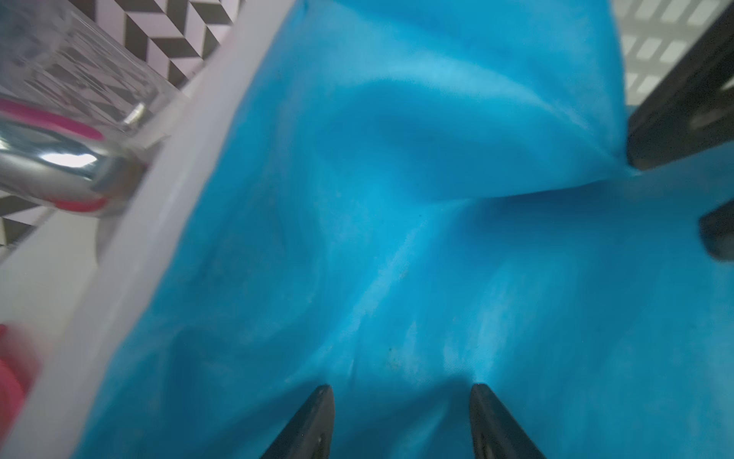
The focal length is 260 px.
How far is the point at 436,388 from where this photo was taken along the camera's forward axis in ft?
0.349

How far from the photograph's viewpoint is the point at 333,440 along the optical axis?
0.104 metres

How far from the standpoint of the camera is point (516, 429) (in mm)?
67

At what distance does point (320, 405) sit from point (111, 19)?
0.996 ft

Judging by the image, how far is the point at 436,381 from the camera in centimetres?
10.7

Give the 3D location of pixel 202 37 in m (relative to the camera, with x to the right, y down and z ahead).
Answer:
(-0.169, -0.180, 0.248)

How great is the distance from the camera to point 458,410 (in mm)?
103

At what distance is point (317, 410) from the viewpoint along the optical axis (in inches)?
3.03

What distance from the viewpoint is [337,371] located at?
112 mm

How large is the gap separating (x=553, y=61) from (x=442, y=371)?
0.105m

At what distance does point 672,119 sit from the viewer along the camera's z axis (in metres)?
0.064

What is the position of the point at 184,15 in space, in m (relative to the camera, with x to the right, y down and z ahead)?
(-0.174, -0.186, 0.232)

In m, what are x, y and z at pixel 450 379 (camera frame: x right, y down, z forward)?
(0.030, 0.056, 0.107)

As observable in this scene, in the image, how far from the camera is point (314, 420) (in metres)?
0.074
